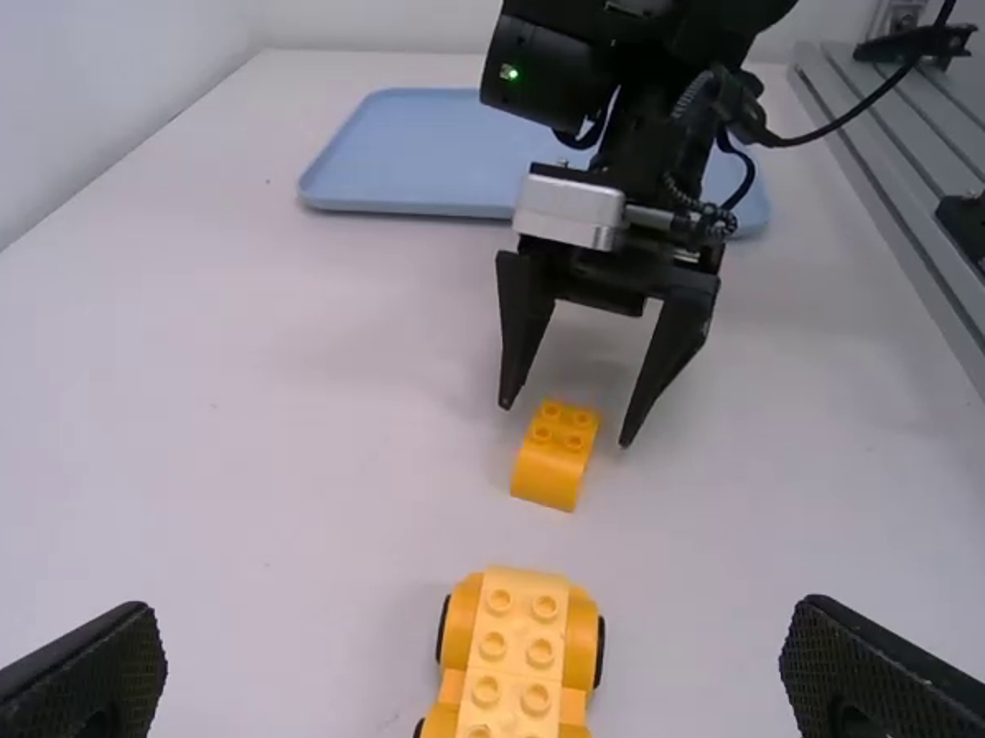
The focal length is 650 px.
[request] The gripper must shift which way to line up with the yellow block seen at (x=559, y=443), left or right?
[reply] Right
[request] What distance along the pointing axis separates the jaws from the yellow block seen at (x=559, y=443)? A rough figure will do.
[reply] 19 cm
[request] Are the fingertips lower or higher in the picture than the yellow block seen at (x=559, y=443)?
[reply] Lower
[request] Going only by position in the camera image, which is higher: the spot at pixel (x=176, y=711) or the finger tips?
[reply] The finger tips
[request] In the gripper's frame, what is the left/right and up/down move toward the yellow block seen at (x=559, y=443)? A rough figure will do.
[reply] Right: 4 cm, down: 8 cm
